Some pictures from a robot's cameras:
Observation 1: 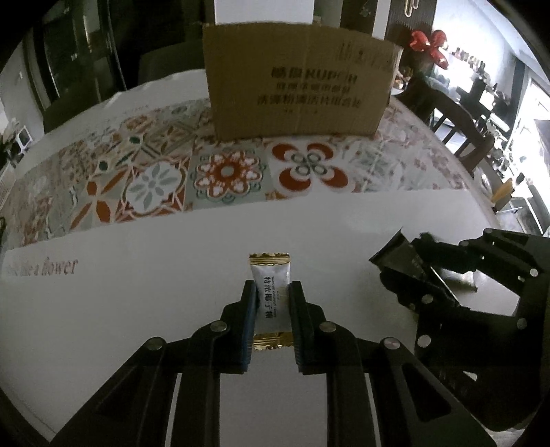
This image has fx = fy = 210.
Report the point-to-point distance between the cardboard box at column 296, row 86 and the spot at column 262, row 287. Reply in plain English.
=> The distance separating the cardboard box at column 296, row 86 and the spot at column 262, row 287 is roughly 21.2 cm.
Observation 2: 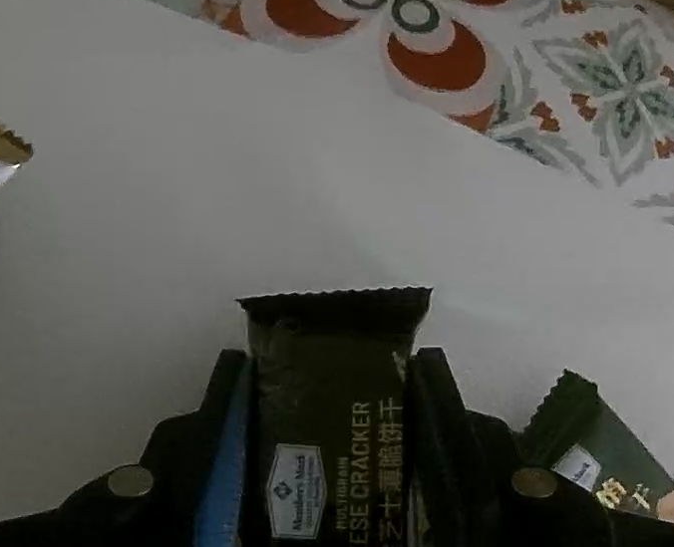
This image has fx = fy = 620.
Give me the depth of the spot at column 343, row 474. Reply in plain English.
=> The range from the camera to the spot at column 343, row 474 is 10.6 cm.
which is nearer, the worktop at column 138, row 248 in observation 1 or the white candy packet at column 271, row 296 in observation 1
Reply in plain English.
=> In the comparison between the worktop at column 138, row 248 in observation 1 and the white candy packet at column 271, row 296 in observation 1, the closer to the camera is the white candy packet.
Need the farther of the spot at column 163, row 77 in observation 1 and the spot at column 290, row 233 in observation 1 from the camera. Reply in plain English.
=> Comparing the spot at column 290, row 233 in observation 1 and the spot at column 163, row 77 in observation 1, the more distant object is the spot at column 163, row 77 in observation 1.
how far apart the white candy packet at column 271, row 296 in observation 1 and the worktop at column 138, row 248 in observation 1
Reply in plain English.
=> The actual distance between the white candy packet at column 271, row 296 in observation 1 and the worktop at column 138, row 248 in observation 1 is close to 13.8 cm.
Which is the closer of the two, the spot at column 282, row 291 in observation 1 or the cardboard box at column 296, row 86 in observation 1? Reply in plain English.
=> Of the spot at column 282, row 291 in observation 1 and the cardboard box at column 296, row 86 in observation 1, the one in front from the camera's view is the spot at column 282, row 291 in observation 1.
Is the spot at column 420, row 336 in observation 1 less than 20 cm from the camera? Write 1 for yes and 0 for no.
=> 1
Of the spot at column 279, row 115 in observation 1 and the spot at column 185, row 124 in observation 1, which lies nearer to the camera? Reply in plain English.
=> Looking at the spot at column 279, row 115 in observation 1 and the spot at column 185, row 124 in observation 1, the camera sits closer to the spot at column 279, row 115 in observation 1.
